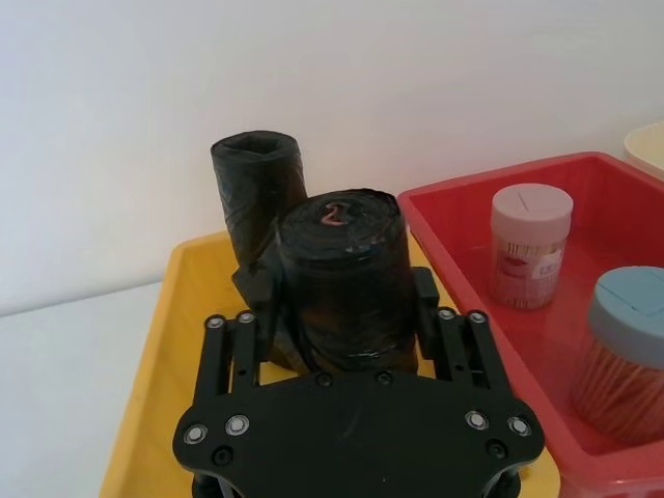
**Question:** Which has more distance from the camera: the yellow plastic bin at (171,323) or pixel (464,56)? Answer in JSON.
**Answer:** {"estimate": "pixel (464,56)"}

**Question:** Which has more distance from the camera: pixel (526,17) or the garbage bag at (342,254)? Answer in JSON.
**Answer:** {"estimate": "pixel (526,17)"}

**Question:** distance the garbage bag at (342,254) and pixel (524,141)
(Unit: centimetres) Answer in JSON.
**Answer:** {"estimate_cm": 36.1}

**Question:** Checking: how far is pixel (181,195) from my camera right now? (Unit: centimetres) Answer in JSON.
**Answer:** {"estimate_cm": 37.6}

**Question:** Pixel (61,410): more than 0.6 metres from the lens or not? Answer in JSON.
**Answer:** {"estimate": false}

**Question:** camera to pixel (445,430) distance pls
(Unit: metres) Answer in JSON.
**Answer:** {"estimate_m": 0.104}

